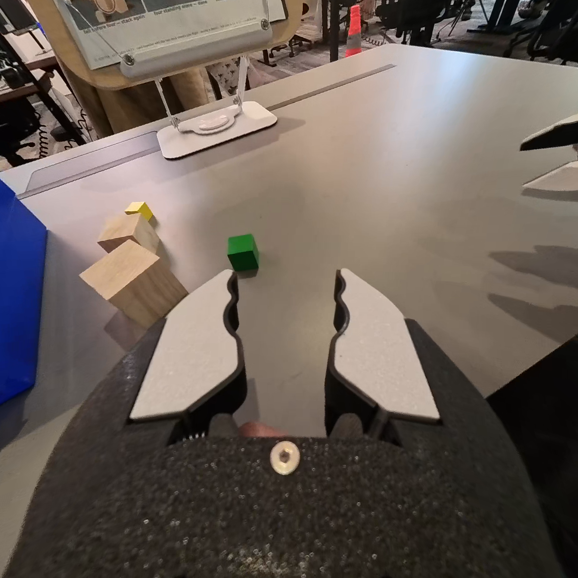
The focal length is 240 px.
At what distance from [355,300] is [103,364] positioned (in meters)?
0.225

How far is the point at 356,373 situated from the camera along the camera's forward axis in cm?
7.1

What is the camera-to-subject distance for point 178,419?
0.060 meters

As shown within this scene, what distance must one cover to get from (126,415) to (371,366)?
67 mm

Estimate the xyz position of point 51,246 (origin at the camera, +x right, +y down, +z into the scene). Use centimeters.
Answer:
(-31.8, -5.7, 32.4)

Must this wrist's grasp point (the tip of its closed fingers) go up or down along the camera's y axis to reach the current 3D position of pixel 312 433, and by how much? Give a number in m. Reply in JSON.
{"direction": "down", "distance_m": 0.103}

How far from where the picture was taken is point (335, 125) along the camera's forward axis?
0.422 metres

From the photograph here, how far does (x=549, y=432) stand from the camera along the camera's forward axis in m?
0.238

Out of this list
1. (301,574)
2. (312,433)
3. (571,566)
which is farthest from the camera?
(571,566)

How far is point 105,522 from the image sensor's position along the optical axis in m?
0.041

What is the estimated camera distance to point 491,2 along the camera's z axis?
11.596 ft

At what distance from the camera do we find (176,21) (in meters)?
0.322

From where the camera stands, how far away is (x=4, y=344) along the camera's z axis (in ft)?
0.636

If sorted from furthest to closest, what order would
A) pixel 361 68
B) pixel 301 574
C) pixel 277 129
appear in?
pixel 361 68 → pixel 277 129 → pixel 301 574

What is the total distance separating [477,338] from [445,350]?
2.6cm

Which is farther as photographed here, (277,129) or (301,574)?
(277,129)

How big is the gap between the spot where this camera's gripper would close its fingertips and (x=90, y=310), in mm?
228

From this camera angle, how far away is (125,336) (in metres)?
0.223

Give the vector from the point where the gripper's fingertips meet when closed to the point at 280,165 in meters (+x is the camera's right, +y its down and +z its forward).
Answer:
(-0.011, -0.178, 0.224)

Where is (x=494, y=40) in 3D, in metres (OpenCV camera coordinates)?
(2.361, -2.859, 2.786)

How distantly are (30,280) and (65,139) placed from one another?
275.0 centimetres

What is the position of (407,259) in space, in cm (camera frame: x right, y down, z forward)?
(11.2, -2.8, 23.0)

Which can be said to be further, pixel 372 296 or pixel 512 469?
pixel 372 296

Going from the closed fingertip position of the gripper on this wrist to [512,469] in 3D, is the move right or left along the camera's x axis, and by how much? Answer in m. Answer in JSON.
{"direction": "right", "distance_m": 0.048}

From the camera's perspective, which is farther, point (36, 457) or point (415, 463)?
point (36, 457)

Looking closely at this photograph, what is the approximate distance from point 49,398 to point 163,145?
0.453 metres

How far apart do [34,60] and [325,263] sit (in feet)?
8.093
